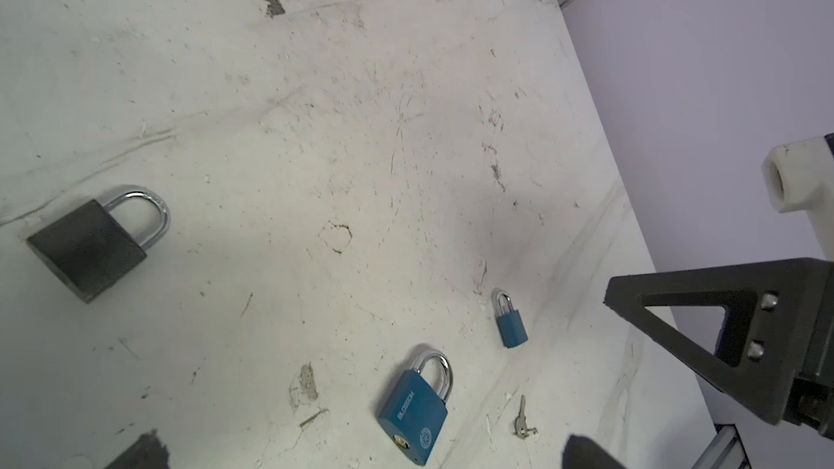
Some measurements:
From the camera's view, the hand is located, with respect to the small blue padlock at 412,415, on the left.
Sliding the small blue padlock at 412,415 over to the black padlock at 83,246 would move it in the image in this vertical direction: up.
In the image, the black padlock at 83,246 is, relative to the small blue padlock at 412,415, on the left.
